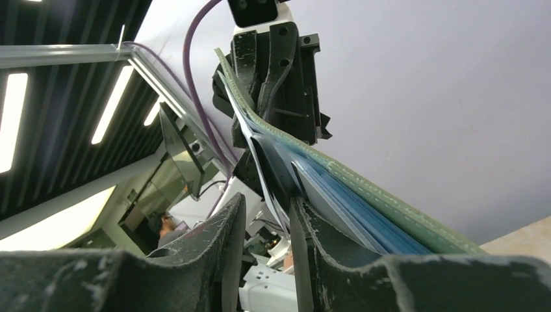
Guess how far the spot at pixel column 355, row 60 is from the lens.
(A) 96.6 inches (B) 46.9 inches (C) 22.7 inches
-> C
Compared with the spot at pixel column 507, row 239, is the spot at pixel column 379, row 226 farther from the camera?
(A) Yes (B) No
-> B
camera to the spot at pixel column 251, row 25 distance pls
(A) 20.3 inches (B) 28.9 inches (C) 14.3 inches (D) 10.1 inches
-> D
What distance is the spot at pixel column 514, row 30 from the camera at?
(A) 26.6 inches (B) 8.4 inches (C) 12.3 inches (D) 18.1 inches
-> D
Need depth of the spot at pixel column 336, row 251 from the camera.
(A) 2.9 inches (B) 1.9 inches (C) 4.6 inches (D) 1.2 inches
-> A
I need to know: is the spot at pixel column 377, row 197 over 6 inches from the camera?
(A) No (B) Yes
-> A
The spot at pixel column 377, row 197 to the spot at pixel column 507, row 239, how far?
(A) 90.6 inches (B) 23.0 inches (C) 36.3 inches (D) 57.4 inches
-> B
